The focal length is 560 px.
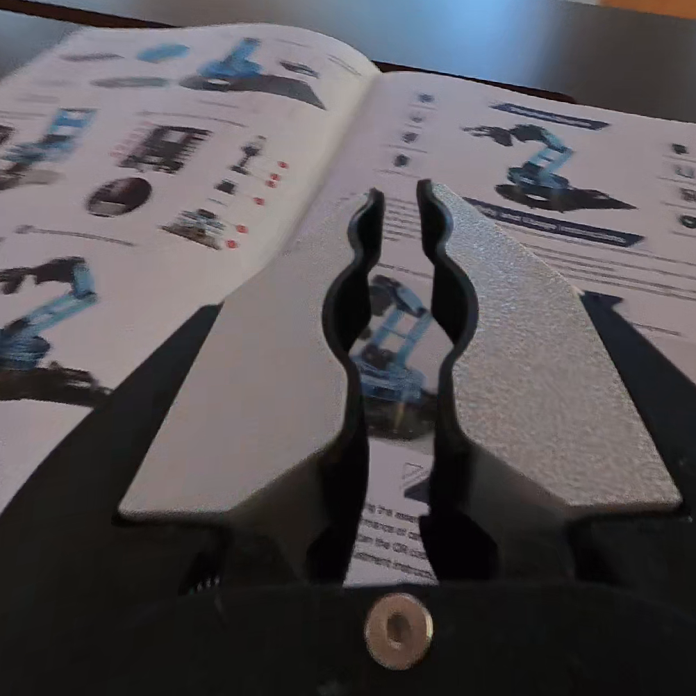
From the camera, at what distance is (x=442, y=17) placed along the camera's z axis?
374mm

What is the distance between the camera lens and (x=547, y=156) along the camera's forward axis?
0.270 m

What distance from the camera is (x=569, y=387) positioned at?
7.9 cm

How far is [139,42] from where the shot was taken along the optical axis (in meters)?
0.336

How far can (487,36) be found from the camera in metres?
0.355

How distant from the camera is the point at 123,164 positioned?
24.9cm

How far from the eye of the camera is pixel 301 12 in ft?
1.240

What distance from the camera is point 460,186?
0.836ft

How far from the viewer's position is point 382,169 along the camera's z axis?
0.262 metres
